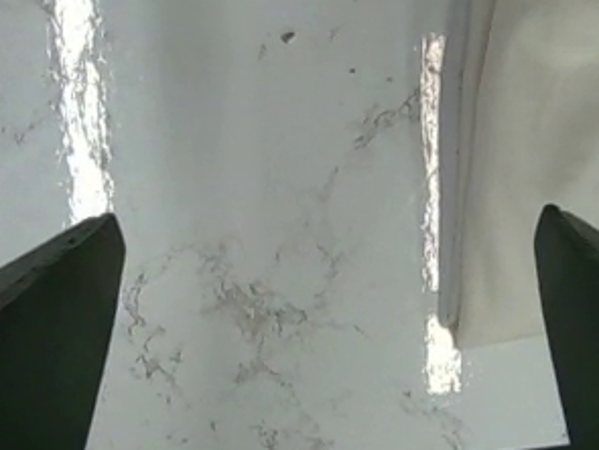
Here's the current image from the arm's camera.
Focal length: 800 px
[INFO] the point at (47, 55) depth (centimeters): 28.7
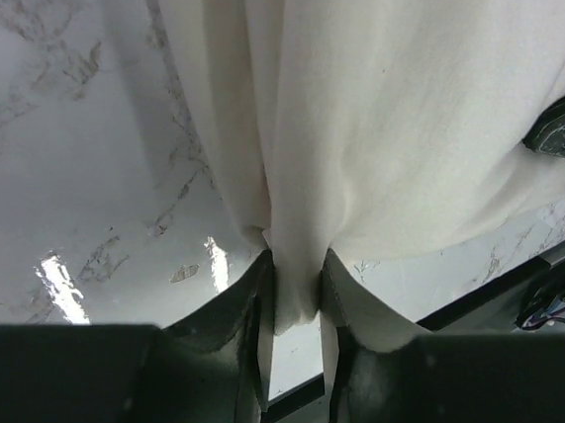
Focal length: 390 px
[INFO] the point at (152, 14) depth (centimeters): 9.3
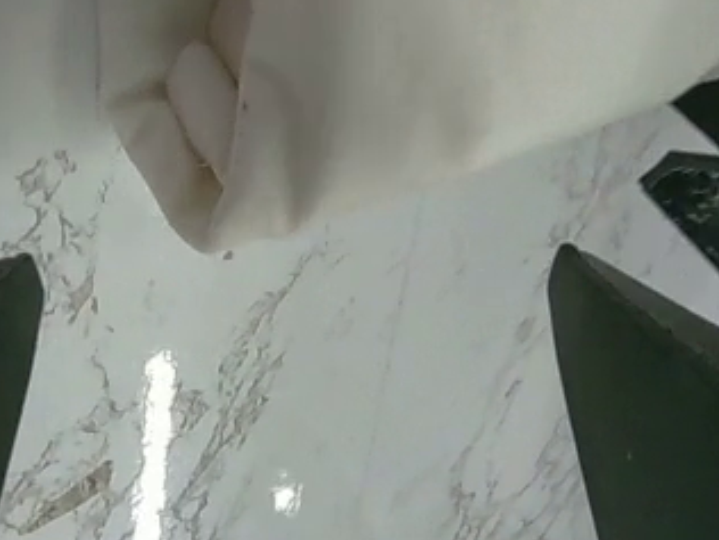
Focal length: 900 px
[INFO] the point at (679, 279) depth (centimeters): 45.5
